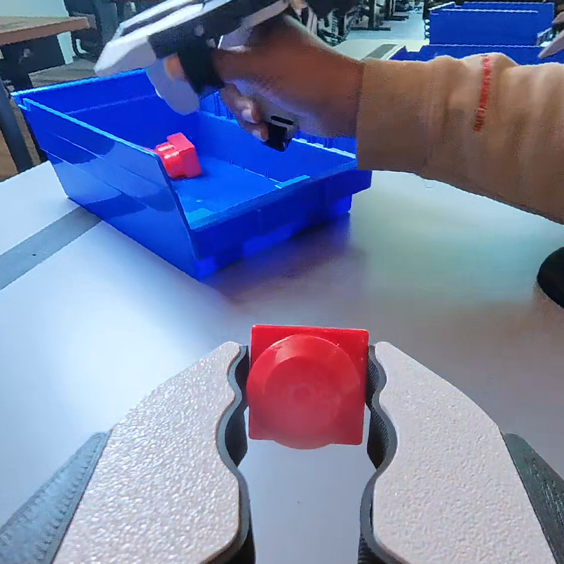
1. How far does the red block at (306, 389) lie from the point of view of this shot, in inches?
~4 inches.
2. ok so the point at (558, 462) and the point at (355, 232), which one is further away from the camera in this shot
The point at (355, 232).
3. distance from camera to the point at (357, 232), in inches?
~18 inches.
